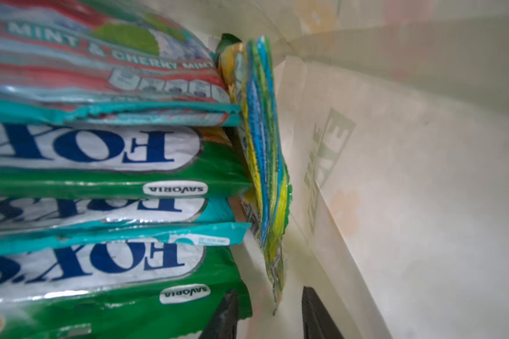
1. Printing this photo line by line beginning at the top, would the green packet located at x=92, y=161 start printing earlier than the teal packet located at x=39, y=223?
yes
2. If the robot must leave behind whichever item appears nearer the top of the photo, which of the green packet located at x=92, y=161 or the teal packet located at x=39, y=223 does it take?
the teal packet
